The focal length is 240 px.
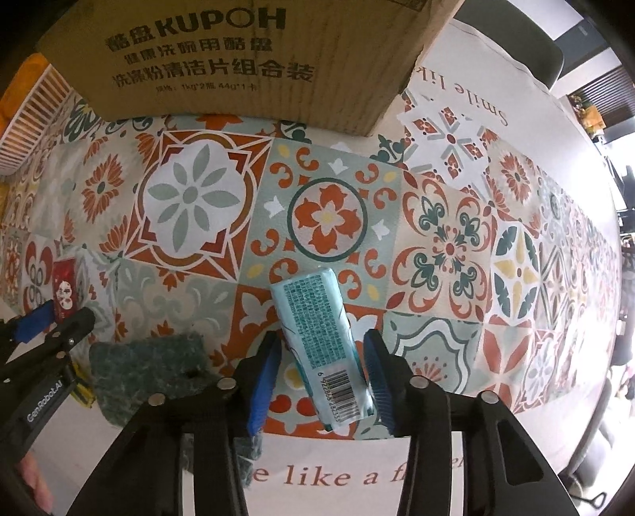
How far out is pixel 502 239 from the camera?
0.558ft

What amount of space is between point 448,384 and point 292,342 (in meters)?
0.143

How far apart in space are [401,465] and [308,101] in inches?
10.98

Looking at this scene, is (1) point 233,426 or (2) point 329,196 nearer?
(1) point 233,426

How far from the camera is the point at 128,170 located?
0.131 metres

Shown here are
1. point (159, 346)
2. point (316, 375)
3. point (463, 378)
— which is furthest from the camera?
point (463, 378)

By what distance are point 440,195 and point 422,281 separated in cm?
6.7

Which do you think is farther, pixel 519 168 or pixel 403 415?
pixel 519 168

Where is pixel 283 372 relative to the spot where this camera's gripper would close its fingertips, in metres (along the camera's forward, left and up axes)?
(0.015, 0.025, -0.026)

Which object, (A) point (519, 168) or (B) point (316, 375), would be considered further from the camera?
(A) point (519, 168)

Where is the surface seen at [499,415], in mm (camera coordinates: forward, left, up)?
(52, -57, -45)

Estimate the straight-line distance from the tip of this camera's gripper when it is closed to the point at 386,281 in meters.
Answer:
0.057

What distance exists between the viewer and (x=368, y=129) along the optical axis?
0.138 meters

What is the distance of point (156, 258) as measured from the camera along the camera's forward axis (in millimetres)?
134

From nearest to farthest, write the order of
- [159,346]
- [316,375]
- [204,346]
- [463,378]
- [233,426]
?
[233,426]
[316,375]
[159,346]
[204,346]
[463,378]

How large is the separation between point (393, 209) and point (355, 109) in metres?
0.071

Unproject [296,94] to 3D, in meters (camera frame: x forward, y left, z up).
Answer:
(0.112, 0.014, 0.102)

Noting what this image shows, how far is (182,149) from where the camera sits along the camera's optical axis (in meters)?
0.137

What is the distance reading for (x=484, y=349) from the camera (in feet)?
0.542

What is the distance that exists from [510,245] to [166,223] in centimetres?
27.6

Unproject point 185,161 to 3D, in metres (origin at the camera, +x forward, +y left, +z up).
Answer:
(0.137, 0.094, 0.077)

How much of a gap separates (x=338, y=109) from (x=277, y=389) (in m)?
0.178

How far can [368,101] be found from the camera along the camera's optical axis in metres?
0.109

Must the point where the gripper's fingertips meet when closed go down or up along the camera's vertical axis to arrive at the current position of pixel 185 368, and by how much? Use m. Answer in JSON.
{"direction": "down", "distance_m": 0.018}

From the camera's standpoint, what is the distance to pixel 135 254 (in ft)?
0.432

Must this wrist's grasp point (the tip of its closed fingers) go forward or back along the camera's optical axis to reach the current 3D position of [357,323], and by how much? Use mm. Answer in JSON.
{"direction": "forward", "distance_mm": 21}

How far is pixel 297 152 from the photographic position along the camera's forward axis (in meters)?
0.148
